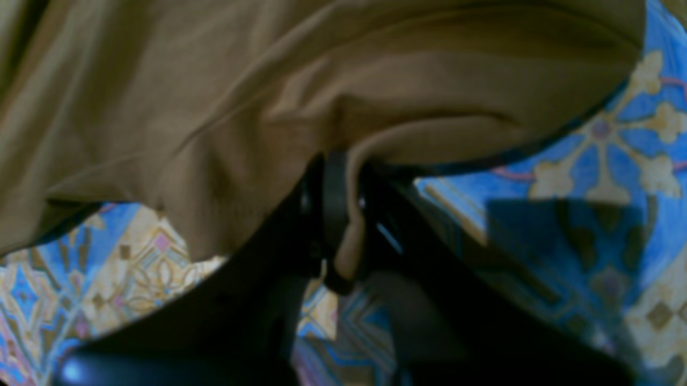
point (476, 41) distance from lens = 9.5 cm
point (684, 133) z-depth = 8.5 cm
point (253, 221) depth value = 12.3 cm
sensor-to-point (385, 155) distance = 10.0 cm
